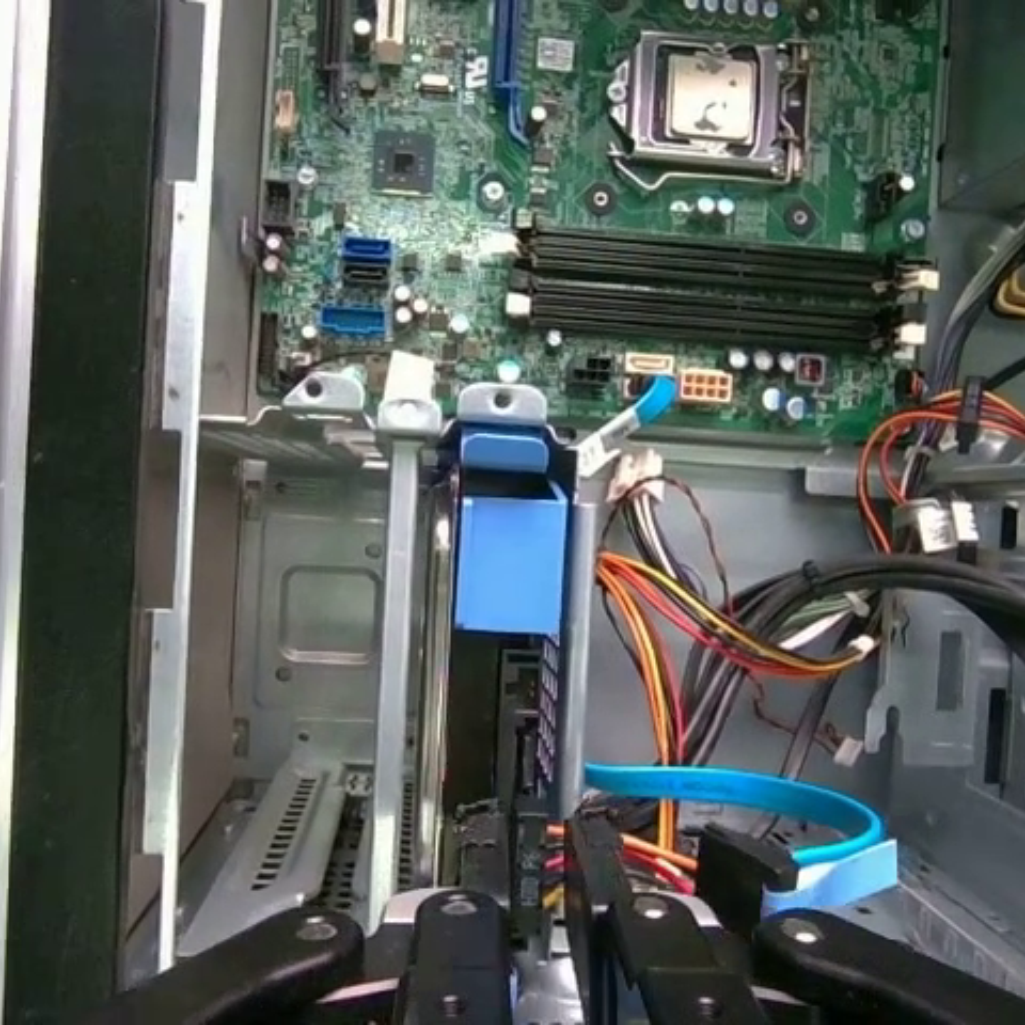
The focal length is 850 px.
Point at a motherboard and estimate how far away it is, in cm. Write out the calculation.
Position in the image: (569, 197)
Edges: (261, 214), (928, 220)
Size in the image = √((928 − 261)² + (220 − 214)²) = 667 px
Real size ≈ 24.8 cm
Distance = focal length × real size / size in the image = 850 × 24.8 / 667 = 31.6 cm
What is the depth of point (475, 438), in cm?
16.3
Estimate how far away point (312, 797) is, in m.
0.28
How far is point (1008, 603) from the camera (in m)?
0.23
